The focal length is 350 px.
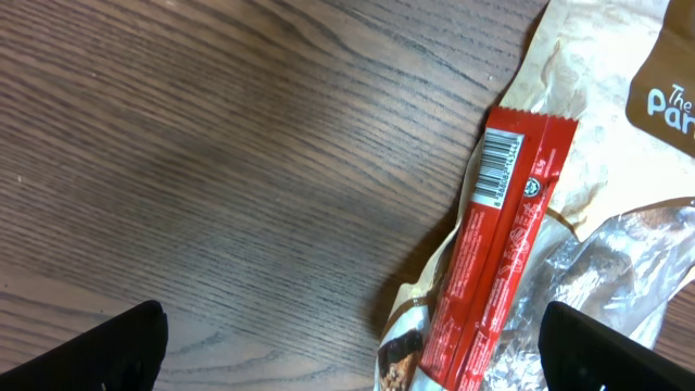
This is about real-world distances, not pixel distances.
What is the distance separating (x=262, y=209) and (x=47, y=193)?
0.313 ft

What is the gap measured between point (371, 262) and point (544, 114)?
0.328 feet

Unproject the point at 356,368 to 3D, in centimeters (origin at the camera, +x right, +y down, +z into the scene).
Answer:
(0.4, 9.3, 18.9)

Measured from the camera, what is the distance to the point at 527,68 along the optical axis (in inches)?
5.89

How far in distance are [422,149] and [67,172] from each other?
0.16 m

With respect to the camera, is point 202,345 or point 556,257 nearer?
point 556,257

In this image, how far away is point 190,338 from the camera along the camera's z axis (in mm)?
179

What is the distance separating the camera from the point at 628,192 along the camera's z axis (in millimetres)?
145

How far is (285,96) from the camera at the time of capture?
0.15 metres

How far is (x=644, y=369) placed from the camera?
57mm

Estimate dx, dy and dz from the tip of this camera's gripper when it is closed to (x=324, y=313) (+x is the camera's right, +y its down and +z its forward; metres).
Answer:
(-0.012, 0.026, 0.084)

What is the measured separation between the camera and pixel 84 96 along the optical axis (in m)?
0.15

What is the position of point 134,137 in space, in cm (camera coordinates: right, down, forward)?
(-9.3, -2.6, 15.2)

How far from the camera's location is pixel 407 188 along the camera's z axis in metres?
0.17

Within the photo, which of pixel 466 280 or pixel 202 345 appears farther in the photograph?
pixel 202 345

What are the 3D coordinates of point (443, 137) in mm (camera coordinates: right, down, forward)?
(43, -27, 160)

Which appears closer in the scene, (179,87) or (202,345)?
(179,87)

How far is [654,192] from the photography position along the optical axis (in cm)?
14.4

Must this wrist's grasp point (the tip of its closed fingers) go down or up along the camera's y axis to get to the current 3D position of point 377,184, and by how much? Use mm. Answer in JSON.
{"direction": "up", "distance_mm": 39}

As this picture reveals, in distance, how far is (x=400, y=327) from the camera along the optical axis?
16.8cm

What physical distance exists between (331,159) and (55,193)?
0.409 ft

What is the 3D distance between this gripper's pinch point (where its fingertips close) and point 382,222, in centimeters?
7.9

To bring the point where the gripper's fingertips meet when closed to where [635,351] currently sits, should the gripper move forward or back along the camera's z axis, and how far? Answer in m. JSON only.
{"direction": "back", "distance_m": 0.033}

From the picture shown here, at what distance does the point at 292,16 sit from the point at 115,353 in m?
0.13

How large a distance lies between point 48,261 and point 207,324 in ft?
0.26
